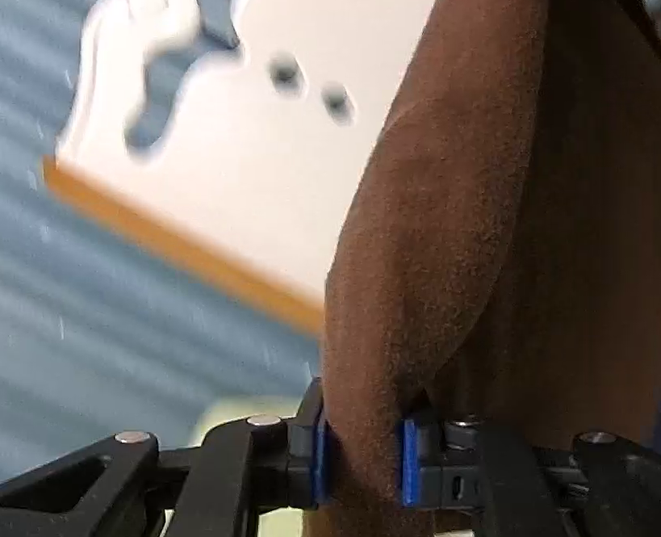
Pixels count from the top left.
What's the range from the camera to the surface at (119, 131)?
467 millimetres
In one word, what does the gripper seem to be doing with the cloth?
Grasping
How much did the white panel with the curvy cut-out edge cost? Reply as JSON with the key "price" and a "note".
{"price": null, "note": "The photo can't show what the panel cost."}
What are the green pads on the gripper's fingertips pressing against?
The pads on the fingertips are blue, not green, and they are pressing against brown fabric.
